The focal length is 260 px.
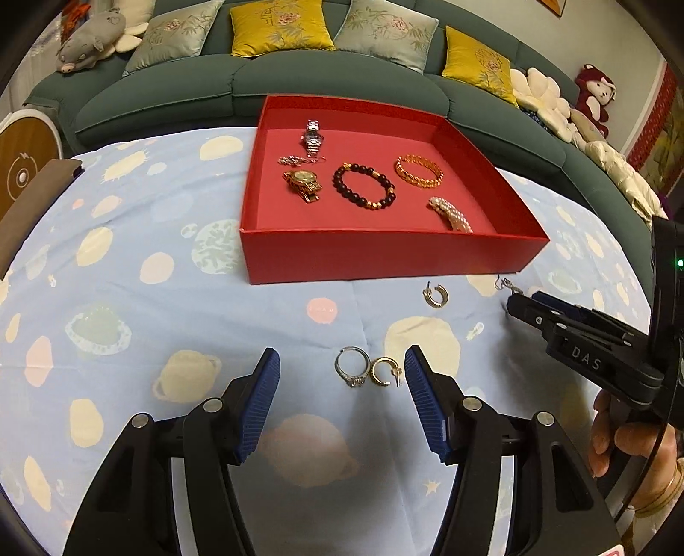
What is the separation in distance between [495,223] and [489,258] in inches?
3.48

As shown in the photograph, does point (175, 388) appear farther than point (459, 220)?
No

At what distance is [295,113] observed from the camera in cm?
26.9

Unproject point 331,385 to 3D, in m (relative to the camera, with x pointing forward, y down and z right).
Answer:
(0.140, 0.054, -0.007)

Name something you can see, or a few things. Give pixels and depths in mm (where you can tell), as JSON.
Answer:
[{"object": "silver ring", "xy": [351, 370]}, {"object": "green sofa", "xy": [256, 86], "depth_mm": 582}, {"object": "brown pouch", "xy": [30, 200]}, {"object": "gold hoop earring", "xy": [384, 371]}, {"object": "red tray", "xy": [384, 256], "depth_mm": 161}, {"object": "gold bangle", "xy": [419, 170]}]

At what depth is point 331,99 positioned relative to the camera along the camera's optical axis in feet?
0.863

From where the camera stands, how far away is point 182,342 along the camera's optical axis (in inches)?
5.32

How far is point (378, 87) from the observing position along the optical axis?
2.086 feet

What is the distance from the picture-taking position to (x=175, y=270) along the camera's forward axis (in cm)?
16.0

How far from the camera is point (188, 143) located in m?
0.249

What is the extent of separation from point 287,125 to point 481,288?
0.286m

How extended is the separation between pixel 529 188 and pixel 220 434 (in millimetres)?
494

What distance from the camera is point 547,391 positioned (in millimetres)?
154

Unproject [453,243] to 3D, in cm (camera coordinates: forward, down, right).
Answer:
(15.9, -2.8, 7.1)

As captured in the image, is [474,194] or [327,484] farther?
[474,194]

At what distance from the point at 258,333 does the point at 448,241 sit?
12.9 cm

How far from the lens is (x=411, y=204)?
0.238 m
